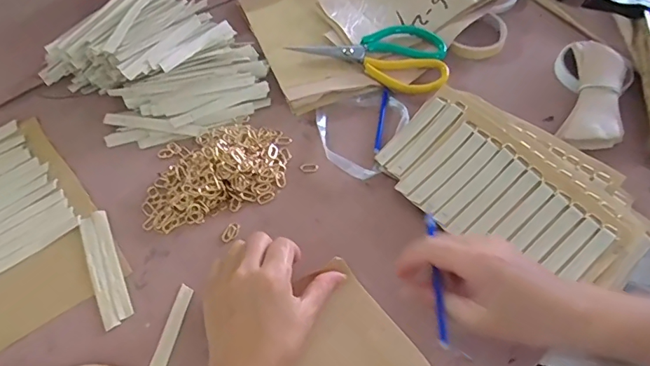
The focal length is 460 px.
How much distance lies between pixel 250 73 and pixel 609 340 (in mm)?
428

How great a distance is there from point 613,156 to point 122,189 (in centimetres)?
52.0

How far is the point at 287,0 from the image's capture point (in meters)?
0.602

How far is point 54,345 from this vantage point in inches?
15.17

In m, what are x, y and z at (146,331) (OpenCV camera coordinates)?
(-0.154, 0.128, 0.393)

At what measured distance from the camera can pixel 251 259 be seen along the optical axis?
355mm

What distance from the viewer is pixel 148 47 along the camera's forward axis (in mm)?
503

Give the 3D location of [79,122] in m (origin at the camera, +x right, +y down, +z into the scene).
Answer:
(-0.275, -0.068, 0.511)

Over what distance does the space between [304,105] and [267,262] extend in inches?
8.98

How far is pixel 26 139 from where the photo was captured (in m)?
0.497

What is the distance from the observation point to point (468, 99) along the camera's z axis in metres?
0.486

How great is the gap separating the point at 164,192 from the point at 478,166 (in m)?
0.316

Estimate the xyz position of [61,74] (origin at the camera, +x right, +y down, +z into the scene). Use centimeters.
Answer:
(-29.9, -12.3, 51.7)

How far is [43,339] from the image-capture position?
38.8cm

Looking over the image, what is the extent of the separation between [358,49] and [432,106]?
0.398ft

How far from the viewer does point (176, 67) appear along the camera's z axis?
0.510 metres

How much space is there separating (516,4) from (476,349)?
0.483 m

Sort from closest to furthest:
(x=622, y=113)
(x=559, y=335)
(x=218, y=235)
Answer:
(x=559, y=335) → (x=218, y=235) → (x=622, y=113)

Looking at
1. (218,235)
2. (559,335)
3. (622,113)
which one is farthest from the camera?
(622,113)

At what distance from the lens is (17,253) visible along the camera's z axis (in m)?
0.428

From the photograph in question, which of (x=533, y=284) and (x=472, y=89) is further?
(x=472, y=89)

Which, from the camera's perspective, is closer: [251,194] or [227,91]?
[251,194]

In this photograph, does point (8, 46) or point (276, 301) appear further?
point (8, 46)
